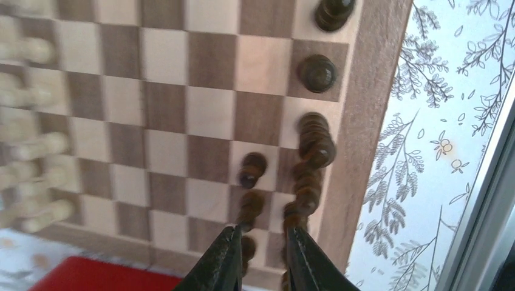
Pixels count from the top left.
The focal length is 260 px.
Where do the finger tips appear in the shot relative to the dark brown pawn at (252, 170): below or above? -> Below.
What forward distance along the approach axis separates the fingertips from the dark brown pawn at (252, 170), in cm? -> 5.3 cm.
